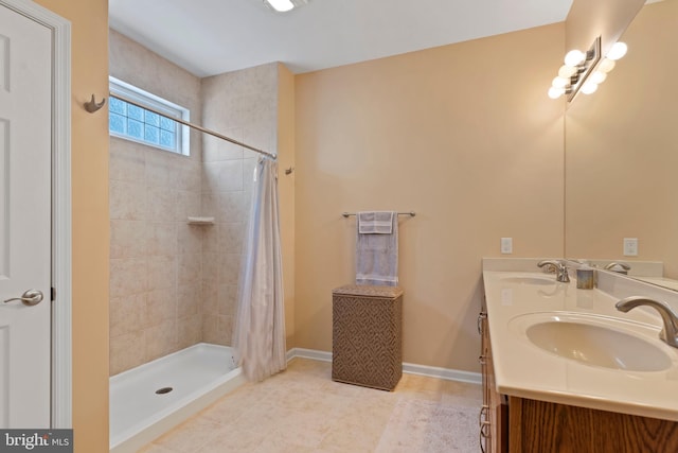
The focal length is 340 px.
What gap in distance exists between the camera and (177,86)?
303 centimetres

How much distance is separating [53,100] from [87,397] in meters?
1.27

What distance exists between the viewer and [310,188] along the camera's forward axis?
315 cm

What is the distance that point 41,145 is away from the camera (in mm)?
1341

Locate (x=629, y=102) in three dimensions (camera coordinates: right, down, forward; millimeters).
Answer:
(1239, -528, 1438)

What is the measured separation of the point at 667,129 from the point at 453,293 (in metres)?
1.72

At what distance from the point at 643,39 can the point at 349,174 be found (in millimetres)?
2024

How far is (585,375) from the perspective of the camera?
689mm

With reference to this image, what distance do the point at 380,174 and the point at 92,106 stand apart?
2015mm

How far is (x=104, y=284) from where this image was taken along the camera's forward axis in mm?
1567

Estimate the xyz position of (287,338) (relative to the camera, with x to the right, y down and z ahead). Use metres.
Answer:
(-0.47, 1.04, 3.11)

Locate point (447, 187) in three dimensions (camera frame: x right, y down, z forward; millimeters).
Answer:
(866, -313, 2689)

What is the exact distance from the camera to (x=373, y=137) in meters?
2.92

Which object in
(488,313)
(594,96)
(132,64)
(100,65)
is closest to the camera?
(488,313)

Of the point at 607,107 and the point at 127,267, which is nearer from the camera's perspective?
the point at 607,107

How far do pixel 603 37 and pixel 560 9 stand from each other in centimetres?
70

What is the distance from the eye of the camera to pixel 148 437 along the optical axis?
184 centimetres

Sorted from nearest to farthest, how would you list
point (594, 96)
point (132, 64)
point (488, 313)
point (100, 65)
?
point (488, 313), point (100, 65), point (594, 96), point (132, 64)

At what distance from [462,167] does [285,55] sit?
1.74 m

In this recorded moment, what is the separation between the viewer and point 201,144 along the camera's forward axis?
3307mm

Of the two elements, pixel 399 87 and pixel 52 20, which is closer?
pixel 52 20

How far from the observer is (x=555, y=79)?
2297mm

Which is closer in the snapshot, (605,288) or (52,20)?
(52,20)
